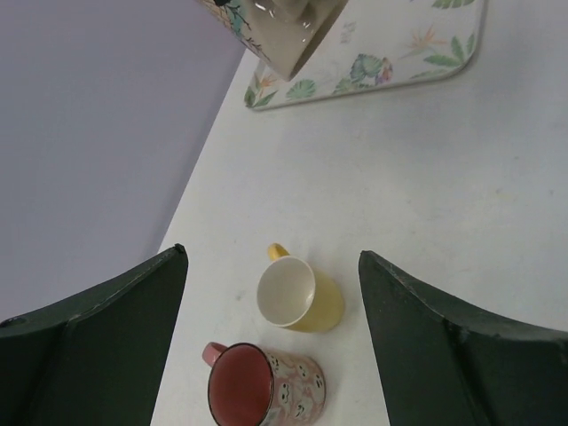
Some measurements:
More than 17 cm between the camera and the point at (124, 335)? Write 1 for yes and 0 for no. 0
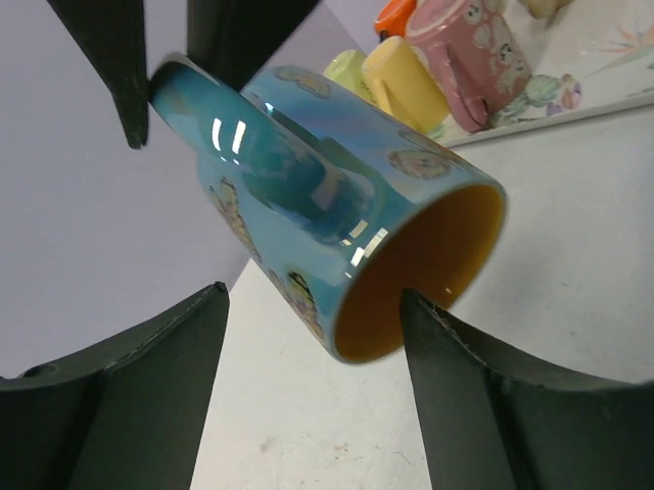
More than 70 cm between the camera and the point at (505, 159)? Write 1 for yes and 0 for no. 0
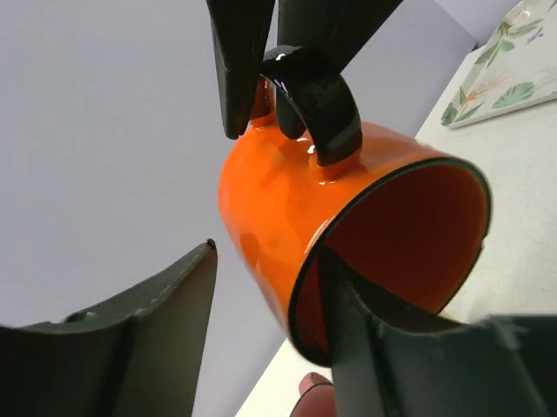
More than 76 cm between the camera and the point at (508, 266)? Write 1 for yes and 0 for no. 0
